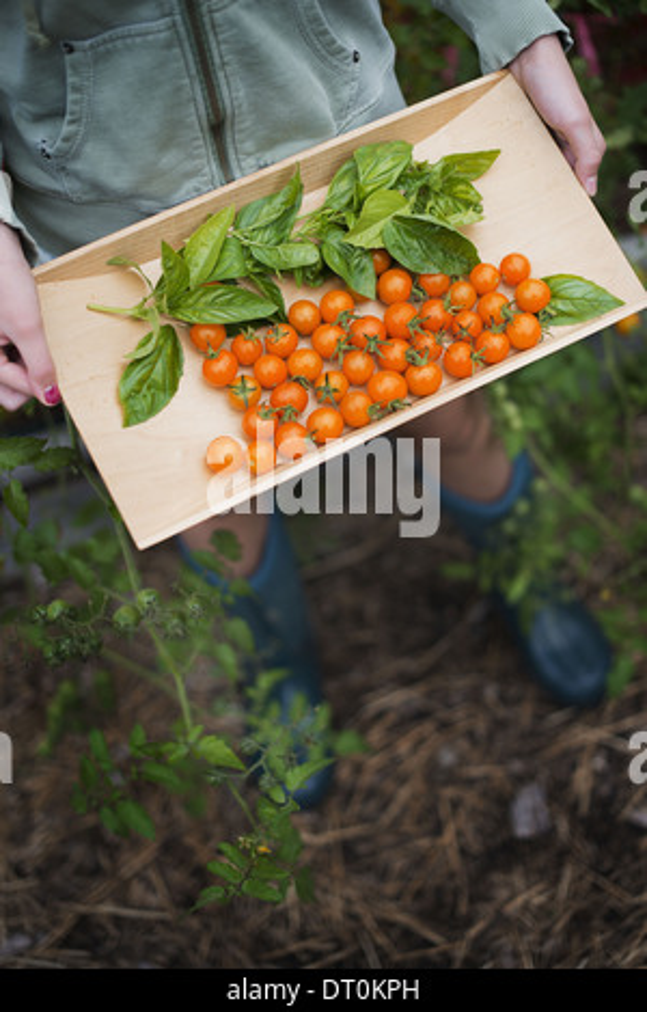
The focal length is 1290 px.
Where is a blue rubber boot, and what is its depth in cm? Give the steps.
Position in the image: (281, 639)
Edge pixels: (270, 514), (320, 801)
Size in pixels = sqrt((320 - 270)^2 + (801 - 514)^2) = 291 px
Actual size: about 28.8 cm
Depth = focal length * actual size / size in pixels = 1290 * 28.8 / 291 = 127.7 cm
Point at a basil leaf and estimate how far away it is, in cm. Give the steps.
Position in the image: (221, 305)
Edge pixels: (171, 307), (274, 305)
Size in pixels = sqrt((274 - 171)^2 + (307 - 305)^2) = 103 px
Actual size: about 8.2 cm
Depth = focal length * actual size / size in pixels = 1290 * 8.2 / 103 = 102.7 cm
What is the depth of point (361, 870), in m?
1.272
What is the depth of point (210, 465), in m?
0.987
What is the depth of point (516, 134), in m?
1.071
